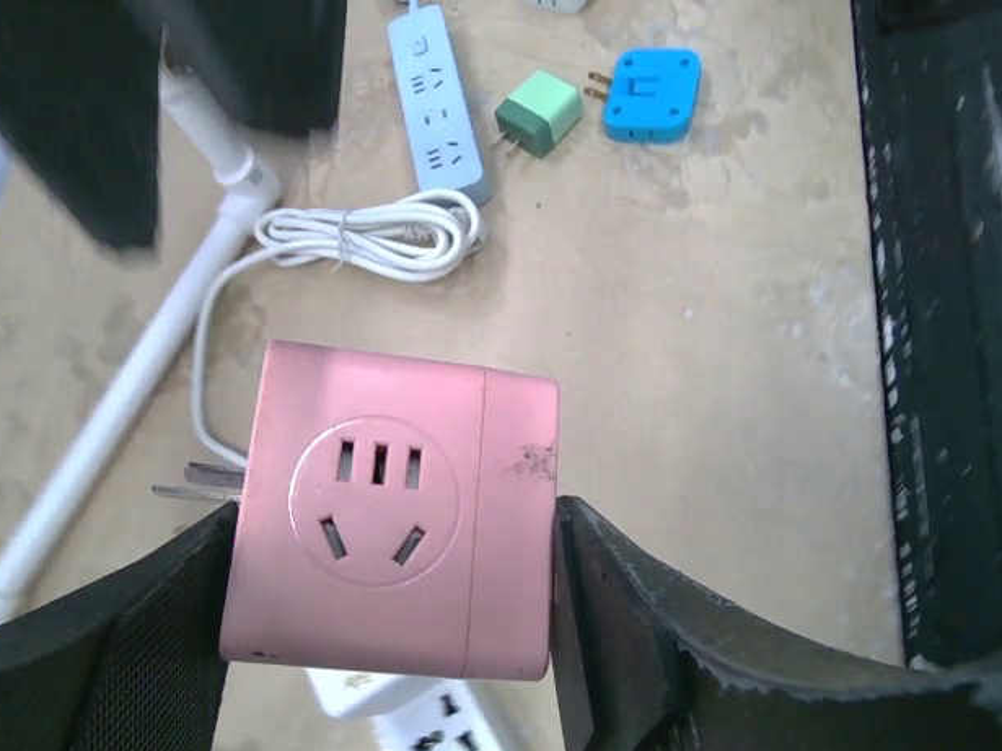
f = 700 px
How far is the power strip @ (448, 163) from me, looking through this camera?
46.5 centimetres
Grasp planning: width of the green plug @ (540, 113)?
5.1 centimetres
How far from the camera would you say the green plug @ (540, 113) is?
45.8 centimetres
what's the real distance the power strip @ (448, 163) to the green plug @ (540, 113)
6.8 centimetres
